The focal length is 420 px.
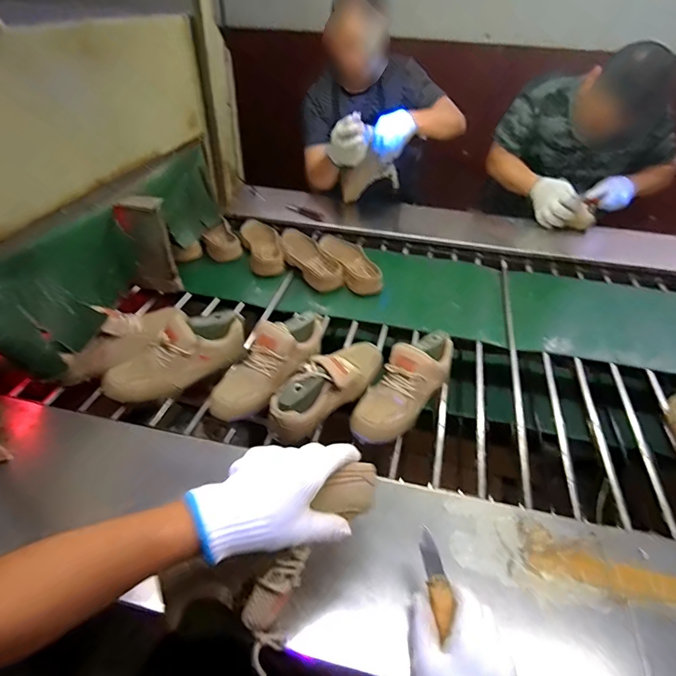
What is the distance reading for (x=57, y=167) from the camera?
28.93 inches

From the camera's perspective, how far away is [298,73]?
1.27 m

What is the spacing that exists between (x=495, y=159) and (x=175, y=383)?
3.985ft

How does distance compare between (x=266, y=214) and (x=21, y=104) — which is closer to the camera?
(x=21, y=104)

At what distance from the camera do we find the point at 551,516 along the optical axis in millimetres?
595

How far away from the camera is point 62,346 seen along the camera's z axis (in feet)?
2.45

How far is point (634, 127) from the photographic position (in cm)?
125.2

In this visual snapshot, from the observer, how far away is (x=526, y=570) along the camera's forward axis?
537 millimetres

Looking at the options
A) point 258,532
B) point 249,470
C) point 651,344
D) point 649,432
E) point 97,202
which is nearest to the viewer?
point 258,532

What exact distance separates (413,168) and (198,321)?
1389mm

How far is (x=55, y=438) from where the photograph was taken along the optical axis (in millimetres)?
708

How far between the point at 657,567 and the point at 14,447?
94.2 cm

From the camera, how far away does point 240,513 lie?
1.243 ft

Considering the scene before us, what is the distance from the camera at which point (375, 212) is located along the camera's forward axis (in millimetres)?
1393

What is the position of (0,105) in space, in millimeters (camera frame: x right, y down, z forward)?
(-497, -343, 615)

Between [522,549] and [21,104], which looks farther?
[21,104]

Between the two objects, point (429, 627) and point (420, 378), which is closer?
point (429, 627)

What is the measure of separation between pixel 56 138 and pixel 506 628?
3.234 feet

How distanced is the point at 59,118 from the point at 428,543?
0.87 meters

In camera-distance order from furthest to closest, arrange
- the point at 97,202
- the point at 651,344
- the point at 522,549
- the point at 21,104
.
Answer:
the point at 651,344 → the point at 97,202 → the point at 21,104 → the point at 522,549

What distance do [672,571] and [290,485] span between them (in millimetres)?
510

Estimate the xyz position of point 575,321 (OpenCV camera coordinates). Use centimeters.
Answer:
(59.3, -4.2, 104.2)

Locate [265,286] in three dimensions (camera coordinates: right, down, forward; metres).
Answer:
(-0.198, -0.141, 1.143)
